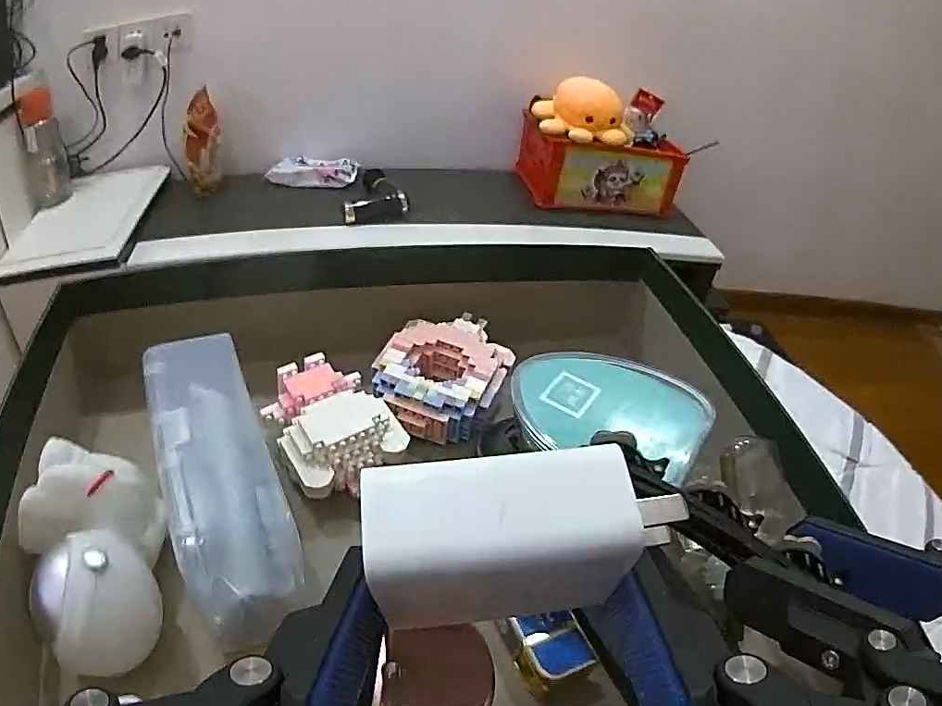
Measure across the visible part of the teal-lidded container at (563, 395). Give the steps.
Actual span ≈ 6.8 cm
Edges: (511, 385), (706, 436)
Apparent span = √((706 − 511)² + (436 − 385)²) = 202 px
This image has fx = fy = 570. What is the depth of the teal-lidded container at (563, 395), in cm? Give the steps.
Distance = focal length × actual span ÷ apparent span = 570 × 6.8 ÷ 202 = 19.2 cm
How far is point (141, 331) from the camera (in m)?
0.215
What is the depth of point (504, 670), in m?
0.169
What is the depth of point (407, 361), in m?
0.227
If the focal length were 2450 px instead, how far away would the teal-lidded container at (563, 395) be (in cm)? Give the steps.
Distance = focal length × actual span ÷ apparent span = 2450 × 6.8 ÷ 202 = 82.5 cm
